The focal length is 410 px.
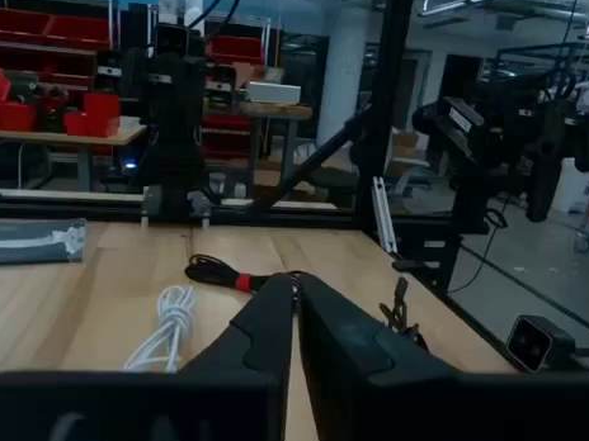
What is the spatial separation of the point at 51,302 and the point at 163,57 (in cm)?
32.9

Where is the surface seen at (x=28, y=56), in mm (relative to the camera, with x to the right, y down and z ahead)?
(-2334, -1444, 3424)

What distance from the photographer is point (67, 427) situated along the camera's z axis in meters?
0.033

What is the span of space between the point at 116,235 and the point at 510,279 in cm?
258.8

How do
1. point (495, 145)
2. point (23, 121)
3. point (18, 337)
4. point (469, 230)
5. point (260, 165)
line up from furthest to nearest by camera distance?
point (260, 165) → point (23, 121) → point (469, 230) → point (495, 145) → point (18, 337)

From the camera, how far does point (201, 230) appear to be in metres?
0.727

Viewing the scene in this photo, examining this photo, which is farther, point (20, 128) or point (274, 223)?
point (20, 128)

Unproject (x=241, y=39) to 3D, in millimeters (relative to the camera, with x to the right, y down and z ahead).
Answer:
(-496, -1682, 3807)

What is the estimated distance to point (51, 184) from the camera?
3082mm

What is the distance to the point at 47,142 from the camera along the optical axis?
6.587 ft

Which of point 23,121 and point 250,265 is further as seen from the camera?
point 23,121

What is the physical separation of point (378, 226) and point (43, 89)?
7.614 ft

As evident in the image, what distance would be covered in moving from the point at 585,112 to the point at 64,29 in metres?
4.060

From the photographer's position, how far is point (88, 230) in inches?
26.32

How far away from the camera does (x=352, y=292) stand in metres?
0.561

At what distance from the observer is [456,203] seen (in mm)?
866

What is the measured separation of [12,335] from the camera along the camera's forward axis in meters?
0.384

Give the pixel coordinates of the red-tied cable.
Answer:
(236,275)

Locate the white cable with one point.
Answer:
(165, 328)
